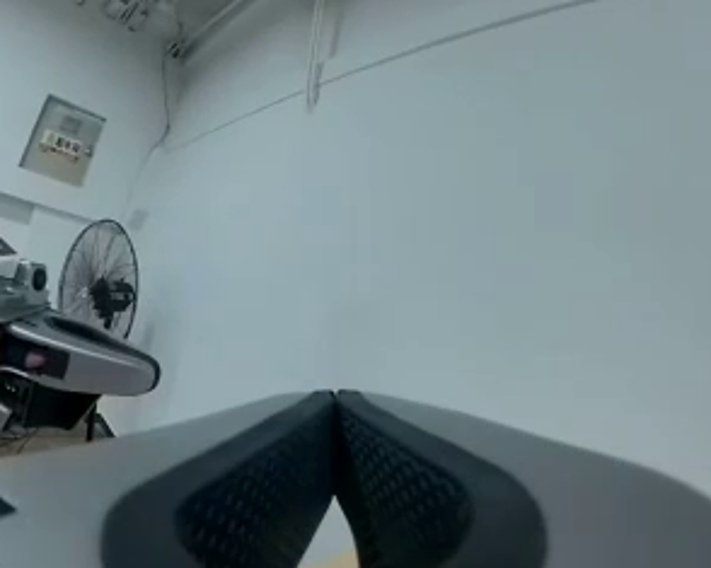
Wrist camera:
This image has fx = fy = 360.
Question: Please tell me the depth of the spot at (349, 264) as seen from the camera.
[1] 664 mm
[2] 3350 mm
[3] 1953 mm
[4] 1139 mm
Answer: [4] 1139 mm

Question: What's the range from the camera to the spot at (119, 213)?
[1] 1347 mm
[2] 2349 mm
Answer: [2] 2349 mm

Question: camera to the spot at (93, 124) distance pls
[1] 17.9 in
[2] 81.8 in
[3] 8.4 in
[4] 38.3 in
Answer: [2] 81.8 in

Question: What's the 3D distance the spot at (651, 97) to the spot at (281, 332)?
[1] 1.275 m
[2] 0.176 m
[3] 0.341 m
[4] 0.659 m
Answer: [1] 1.275 m

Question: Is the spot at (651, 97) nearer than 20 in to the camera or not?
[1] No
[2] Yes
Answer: [1] No

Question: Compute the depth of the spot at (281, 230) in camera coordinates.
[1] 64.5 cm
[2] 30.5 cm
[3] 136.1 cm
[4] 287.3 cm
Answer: [3] 136.1 cm

